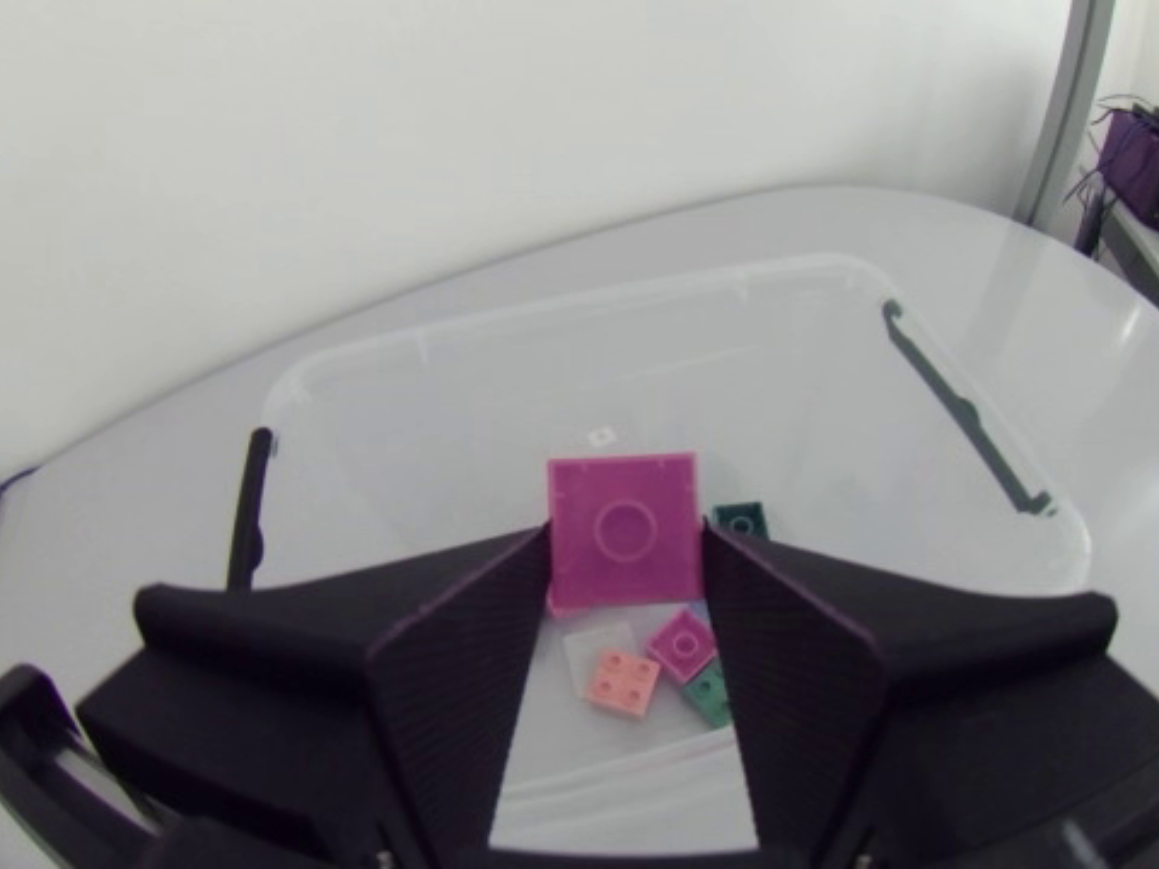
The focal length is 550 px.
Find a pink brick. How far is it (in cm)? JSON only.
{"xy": [624, 525], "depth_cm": 10.7}
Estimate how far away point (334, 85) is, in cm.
37.2
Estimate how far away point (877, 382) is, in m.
0.246
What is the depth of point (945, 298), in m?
0.516
